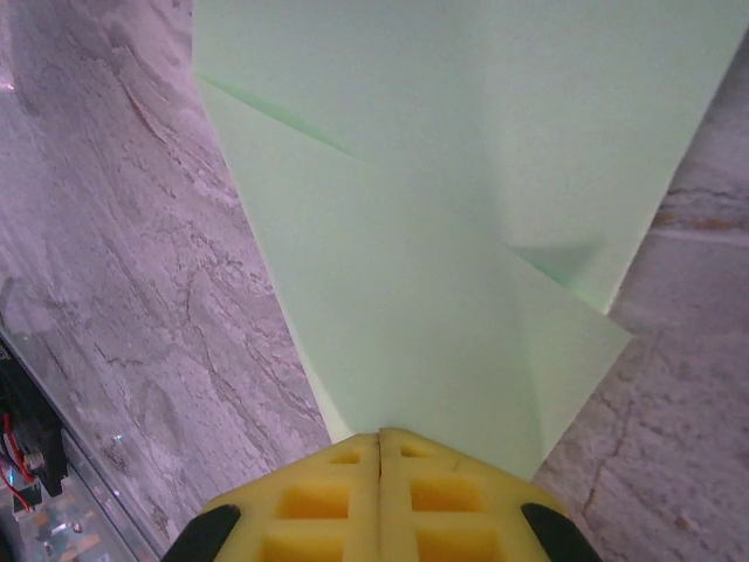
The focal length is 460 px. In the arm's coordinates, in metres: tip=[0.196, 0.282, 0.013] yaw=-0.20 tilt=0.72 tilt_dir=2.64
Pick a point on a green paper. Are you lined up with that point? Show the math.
Green paper: at (427, 330)
Where the gripper would land if it went straight down: (388, 448)
Gap right in the picture ≈ 0.011 m
Gap up in the picture ≈ 0.029 m
Picture right, in the arm's axes = (cos(yaw), sin(yaw)) = (cos(-0.20), sin(-0.20)) = (0.980, -0.199)
Picture up, in the arm's axes = (-sin(yaw), cos(yaw)) = (0.199, 0.980)
Move = gap right * picture right + gap up * picture up = 0.011 * (0.980, -0.199) + 0.029 * (0.199, 0.980) = (0.017, 0.026) m
Target = tip + move = (0.196, 0.282) + (0.017, 0.026) = (0.213, 0.308) m
Distance to move = sqrt(0.017^2 + 0.026^2) = 0.031 m
Lined up (within 0.02 m)? 0.031 >= 0.02, so no
